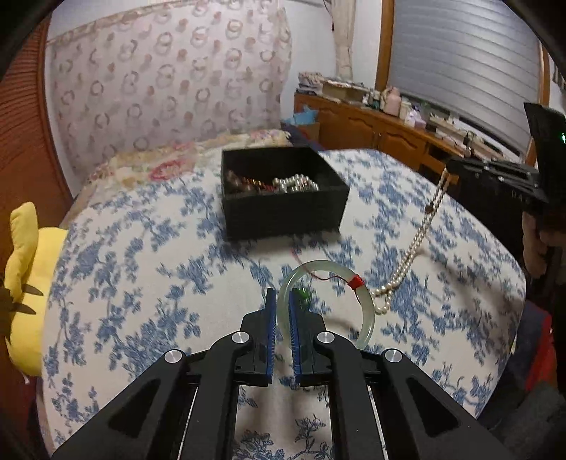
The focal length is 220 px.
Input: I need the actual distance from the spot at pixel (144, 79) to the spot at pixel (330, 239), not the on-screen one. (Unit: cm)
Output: Roughly 206.3 cm in a straight line.
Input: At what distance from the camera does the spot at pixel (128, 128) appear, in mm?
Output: Close to 1385 mm.
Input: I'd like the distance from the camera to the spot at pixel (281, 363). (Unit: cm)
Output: It's roughly 14.0 cm from the lens.
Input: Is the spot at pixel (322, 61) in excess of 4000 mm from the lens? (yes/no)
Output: no
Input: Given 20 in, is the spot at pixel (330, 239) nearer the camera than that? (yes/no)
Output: yes
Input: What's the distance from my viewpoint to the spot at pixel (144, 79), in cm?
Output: Maybe 117.4 cm.
